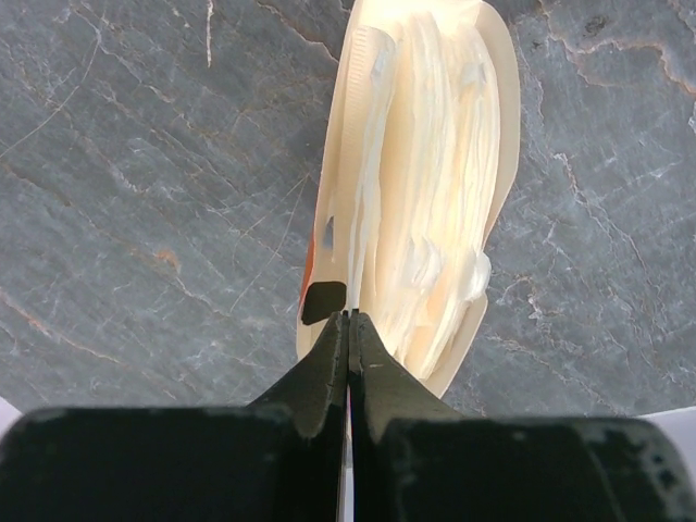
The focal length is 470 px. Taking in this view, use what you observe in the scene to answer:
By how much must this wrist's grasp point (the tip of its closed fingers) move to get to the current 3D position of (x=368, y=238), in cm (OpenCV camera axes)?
(0.6, -2.6, 0.3)

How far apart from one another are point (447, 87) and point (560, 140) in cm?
9.8

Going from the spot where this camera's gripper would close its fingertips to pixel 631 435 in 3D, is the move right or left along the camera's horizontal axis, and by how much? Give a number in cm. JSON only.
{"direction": "right", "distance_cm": 1.8}

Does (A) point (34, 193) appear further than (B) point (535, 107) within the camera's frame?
Yes

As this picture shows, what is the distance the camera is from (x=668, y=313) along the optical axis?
0.948 feet

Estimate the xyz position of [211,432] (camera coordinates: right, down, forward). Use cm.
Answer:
(-0.9, 1.2, 3.2)

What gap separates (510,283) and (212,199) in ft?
0.63

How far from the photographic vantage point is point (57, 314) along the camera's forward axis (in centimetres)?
36.6

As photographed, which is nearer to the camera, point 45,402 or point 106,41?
point 106,41

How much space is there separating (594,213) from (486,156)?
130 mm

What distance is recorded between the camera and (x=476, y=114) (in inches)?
6.63

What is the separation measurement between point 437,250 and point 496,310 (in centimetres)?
16.3

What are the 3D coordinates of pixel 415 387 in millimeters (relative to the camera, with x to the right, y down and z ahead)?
(13, 23, 86)

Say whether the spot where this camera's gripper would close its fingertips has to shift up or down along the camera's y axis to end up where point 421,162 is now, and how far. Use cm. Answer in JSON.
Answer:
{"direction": "up", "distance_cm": 5.3}

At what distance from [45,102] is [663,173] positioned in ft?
1.11

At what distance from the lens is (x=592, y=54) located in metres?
0.21

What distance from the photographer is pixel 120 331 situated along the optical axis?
0.37m

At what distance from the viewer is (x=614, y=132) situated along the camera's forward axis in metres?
0.23

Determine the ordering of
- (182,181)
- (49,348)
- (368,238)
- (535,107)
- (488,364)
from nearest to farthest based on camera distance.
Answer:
(368,238)
(535,107)
(182,181)
(488,364)
(49,348)

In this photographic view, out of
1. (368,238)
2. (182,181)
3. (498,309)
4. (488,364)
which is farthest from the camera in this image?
(488,364)

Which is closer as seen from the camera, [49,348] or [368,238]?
[368,238]

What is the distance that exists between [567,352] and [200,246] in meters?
0.26

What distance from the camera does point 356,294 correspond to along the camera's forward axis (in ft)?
0.50

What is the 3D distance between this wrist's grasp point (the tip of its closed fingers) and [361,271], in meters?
0.02

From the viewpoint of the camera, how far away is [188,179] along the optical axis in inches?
11.05

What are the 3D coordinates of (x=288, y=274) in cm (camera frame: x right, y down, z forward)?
(-3.9, 0.9, 31.2)

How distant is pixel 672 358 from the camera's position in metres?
0.31
